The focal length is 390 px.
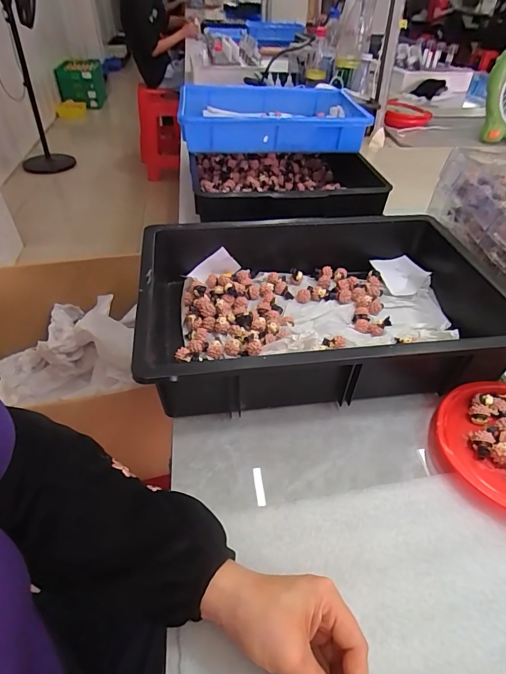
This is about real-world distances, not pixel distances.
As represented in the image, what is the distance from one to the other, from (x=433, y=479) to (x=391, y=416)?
88mm

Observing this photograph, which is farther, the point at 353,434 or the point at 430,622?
the point at 353,434

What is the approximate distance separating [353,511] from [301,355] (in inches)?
6.23

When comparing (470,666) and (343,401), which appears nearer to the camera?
(470,666)

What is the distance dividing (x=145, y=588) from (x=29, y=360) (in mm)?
696

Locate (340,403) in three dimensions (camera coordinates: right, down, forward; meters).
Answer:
(0.104, 0.082, 0.453)

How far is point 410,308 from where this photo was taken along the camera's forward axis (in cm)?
60.9

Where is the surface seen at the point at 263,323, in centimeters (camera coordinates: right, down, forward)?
(1.6, -1.3, 53.9)

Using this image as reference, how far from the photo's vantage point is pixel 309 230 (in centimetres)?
63.0

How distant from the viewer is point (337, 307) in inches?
23.29

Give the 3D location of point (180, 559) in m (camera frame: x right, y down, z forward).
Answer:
(-0.051, 0.158, 0.256)

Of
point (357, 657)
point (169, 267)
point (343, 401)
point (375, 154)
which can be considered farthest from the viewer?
point (375, 154)

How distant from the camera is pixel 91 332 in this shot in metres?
0.727

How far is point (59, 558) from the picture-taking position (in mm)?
267

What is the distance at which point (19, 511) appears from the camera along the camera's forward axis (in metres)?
0.274

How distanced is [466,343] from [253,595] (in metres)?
0.326

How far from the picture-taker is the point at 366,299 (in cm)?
59.5

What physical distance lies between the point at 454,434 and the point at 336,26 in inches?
61.14

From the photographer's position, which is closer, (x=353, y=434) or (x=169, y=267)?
(x=353, y=434)

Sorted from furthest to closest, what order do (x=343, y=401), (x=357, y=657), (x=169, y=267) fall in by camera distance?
(x=169, y=267) > (x=343, y=401) > (x=357, y=657)

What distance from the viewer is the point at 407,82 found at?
2.067m

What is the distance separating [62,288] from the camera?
0.826 metres

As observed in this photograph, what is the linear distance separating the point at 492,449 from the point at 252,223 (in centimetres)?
44.2
